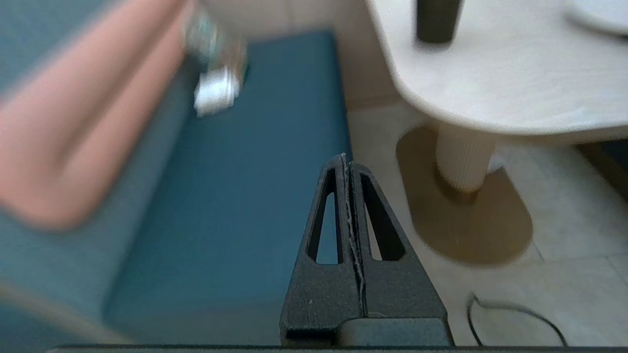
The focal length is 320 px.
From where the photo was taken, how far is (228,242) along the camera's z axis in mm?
656

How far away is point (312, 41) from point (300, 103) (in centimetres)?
41.3

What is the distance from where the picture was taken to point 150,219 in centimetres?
74.1

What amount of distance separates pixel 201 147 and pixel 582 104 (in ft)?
2.683

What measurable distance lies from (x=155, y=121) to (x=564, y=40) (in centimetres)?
88.9

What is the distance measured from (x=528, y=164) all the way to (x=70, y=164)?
4.615 feet

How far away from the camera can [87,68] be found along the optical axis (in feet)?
2.034

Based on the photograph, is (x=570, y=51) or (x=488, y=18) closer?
(x=570, y=51)

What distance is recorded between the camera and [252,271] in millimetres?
600

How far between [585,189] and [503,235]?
1.245ft

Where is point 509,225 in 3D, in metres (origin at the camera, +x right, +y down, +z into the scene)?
(0.643, 0.145, 1.045)

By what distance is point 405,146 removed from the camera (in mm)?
1381

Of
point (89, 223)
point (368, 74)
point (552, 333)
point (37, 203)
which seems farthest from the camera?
point (368, 74)

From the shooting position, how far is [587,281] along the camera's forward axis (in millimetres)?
913

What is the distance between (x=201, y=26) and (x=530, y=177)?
4.217ft

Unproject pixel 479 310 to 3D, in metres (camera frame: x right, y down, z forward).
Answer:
(0.472, 0.368, 0.906)

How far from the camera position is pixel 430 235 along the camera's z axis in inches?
42.08

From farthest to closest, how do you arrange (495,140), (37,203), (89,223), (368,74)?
(368,74) > (89,223) > (37,203) > (495,140)

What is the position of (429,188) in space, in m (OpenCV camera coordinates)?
(0.434, 0.023, 1.198)

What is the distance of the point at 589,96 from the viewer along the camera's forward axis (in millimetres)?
356

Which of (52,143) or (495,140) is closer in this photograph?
(495,140)

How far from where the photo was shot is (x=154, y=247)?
2.239 feet
